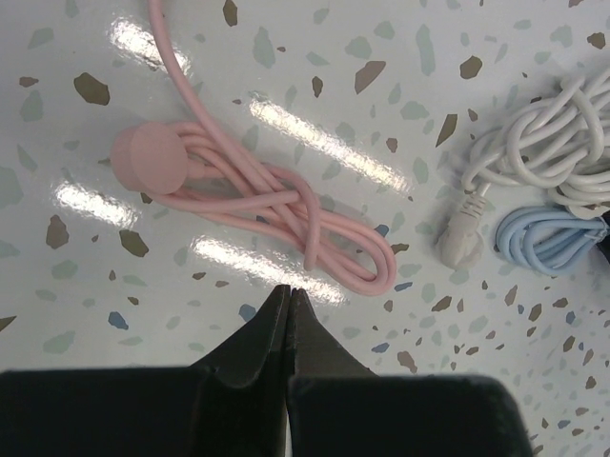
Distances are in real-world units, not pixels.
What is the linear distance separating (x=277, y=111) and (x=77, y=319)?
0.610 ft

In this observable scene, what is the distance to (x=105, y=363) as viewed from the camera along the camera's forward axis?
0.252 m

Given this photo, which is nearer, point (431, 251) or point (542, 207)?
point (431, 251)

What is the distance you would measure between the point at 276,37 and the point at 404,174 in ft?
0.418

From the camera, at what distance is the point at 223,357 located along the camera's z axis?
0.259 feet

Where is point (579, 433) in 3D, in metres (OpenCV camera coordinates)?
(0.319, 0.240, 0.437)

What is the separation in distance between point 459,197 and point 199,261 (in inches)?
7.98

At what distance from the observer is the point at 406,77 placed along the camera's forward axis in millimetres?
253

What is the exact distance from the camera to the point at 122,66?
0.205 metres

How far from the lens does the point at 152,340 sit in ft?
0.842

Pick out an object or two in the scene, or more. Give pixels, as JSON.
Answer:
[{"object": "pink cable", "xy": [257, 195]}]

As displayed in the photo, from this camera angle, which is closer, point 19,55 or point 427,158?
point 19,55

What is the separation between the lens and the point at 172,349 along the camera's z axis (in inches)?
10.33

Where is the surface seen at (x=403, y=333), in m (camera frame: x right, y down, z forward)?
(0.079, 0.087, 0.317)

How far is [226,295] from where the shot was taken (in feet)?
0.860

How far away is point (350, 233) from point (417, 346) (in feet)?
0.458

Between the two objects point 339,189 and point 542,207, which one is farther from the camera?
point 542,207

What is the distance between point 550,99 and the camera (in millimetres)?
265
